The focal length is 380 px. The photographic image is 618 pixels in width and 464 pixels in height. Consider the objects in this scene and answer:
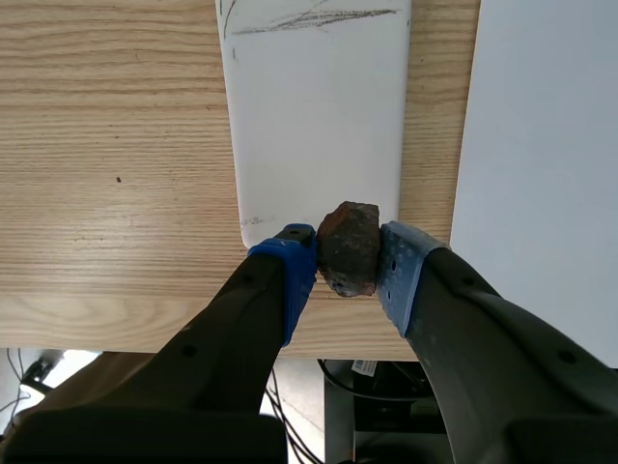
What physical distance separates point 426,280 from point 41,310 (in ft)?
0.625

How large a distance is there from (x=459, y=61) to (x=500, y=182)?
4.8cm

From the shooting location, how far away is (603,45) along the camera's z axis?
0.124 metres

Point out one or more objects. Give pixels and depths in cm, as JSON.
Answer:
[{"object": "mineral", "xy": [350, 246], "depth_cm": 12.3}]

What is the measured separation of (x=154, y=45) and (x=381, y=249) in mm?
107

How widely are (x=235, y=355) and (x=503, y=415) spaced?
5.7cm

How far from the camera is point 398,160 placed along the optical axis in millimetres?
133

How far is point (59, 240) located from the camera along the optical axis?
0.561 feet

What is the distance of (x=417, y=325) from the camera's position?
4.38 inches

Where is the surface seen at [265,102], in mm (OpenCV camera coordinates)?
(-16, -45, 126)

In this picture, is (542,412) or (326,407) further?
(326,407)

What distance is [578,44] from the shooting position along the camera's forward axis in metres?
0.124

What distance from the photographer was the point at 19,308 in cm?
19.0

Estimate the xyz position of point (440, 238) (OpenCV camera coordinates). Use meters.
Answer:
(0.053, 0.000, 0.157)

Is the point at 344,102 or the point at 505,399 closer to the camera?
the point at 505,399

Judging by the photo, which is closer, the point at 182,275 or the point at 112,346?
the point at 182,275

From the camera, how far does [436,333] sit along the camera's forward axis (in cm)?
10.2

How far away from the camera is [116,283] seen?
0.587 ft
